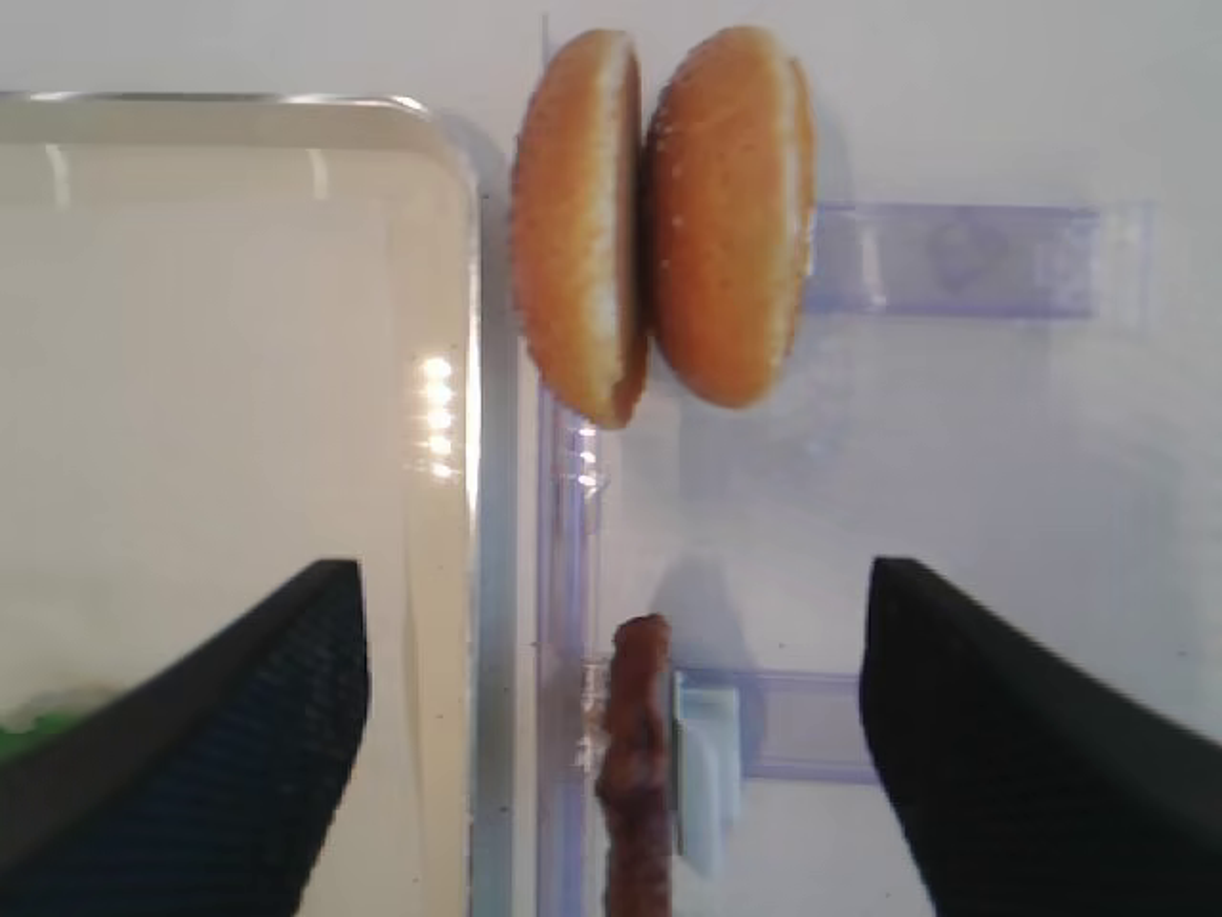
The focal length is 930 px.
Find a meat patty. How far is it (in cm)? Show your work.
Position in the image: (634, 767)
Edge pixels: (602, 765), (667, 765)
Span in pixels = 667 − 602 = 65 px
True span ≈ 1.5 cm
Depth = focal length × true span / span in pixels = 930 × 1.5 / 65 = 21.5 cm
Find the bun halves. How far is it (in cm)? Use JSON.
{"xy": [659, 214], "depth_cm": 21.2}
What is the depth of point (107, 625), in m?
0.310
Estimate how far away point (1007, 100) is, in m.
0.279
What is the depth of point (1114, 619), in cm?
28.9
